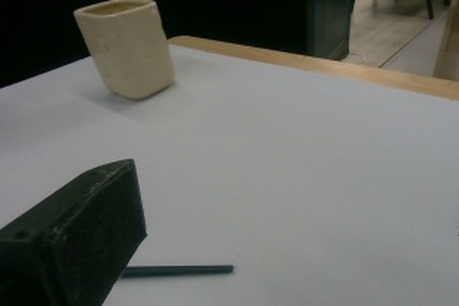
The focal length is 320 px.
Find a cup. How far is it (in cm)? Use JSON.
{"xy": [127, 48], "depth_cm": 39.2}
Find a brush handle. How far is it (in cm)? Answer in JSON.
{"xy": [180, 271], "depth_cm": 22.4}
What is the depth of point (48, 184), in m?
0.312
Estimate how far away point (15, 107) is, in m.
0.449
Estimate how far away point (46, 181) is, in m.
0.316
